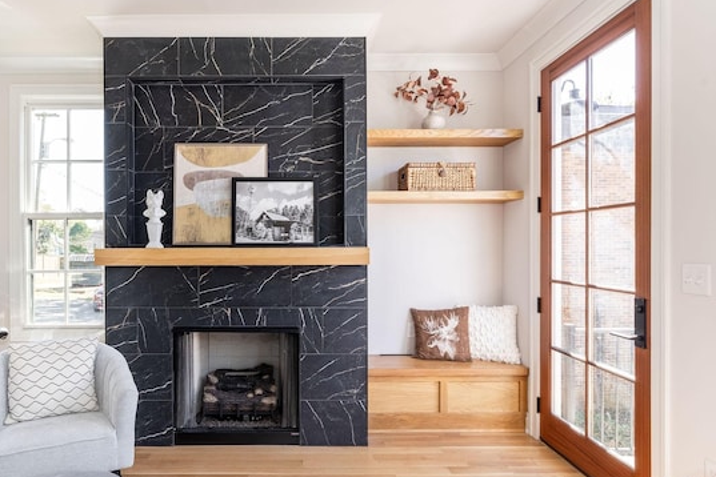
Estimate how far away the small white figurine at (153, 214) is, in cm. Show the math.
Opposite edges: (154, 190), (154, 248)
Real size ~ 36.3 cm
Size in pixels = 248 - 190 = 58 px
Focal length ~ 480 px
Depth = focal length * real size / size in pixels = 480 * 36.3 / 58 = 300.4 cm
